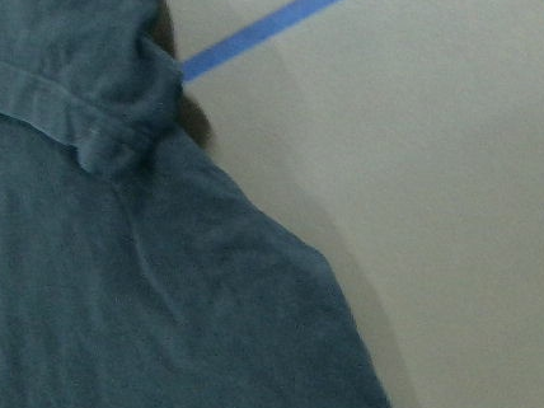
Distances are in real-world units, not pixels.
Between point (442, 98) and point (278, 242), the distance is 8.9 centimeters.
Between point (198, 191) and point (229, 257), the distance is 3.1 centimeters.
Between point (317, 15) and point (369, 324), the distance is 13.3 centimeters.
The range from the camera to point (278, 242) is 24.3 centimeters.
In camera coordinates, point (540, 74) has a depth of 22.2 centimeters.
